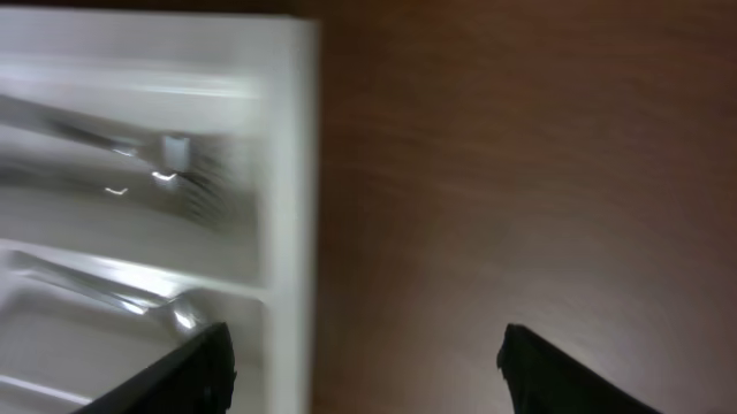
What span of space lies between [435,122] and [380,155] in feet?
0.106

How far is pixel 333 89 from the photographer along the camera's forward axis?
0.622ft

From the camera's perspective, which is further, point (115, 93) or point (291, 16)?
point (115, 93)

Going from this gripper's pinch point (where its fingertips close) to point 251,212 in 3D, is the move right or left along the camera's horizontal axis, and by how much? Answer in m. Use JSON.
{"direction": "left", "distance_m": 0.066}

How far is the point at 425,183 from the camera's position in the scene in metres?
0.193

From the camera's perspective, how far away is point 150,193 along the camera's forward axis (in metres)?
0.229

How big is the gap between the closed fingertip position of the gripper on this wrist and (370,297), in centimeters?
12.6

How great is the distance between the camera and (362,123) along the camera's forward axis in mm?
191

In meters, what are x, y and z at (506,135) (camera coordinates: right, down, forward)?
(0.067, -0.034, 0.178)

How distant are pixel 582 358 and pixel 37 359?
351 millimetres

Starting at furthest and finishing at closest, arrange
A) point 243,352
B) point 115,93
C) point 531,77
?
1. point 243,352
2. point 115,93
3. point 531,77

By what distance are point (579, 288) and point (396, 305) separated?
0.097m

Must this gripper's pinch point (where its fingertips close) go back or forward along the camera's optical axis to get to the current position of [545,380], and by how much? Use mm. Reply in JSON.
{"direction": "back", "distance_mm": 23}

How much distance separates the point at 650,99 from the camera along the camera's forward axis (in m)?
0.161

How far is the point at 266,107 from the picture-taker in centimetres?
19.7

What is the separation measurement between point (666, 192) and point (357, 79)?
154 millimetres

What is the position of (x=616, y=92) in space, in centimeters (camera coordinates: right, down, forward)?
(11.1, -5.0, 16.3)

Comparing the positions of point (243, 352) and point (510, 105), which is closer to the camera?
point (510, 105)

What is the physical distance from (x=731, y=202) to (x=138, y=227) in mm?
319

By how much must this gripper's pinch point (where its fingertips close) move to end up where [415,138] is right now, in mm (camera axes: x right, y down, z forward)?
(25, -69, 93)

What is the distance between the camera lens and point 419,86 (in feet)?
0.592

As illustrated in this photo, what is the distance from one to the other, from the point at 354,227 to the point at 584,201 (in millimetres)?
117

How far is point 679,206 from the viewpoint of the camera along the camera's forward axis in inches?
6.73

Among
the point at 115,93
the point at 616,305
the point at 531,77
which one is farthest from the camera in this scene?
the point at 115,93

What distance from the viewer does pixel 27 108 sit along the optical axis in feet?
0.758

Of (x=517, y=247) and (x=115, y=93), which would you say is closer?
(x=517, y=247)

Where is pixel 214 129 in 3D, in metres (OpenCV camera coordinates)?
(-0.084, -0.043, 0.208)
